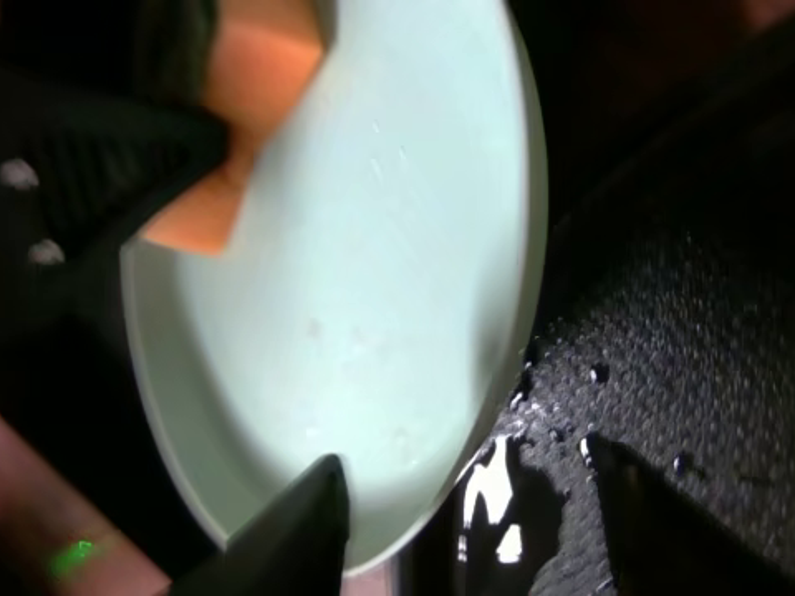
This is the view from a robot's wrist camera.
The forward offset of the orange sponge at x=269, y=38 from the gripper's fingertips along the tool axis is 3.8 inches.
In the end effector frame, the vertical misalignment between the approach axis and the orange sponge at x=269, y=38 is 2.9 inches up.
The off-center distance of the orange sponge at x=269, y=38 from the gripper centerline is 2.2 inches to the left.
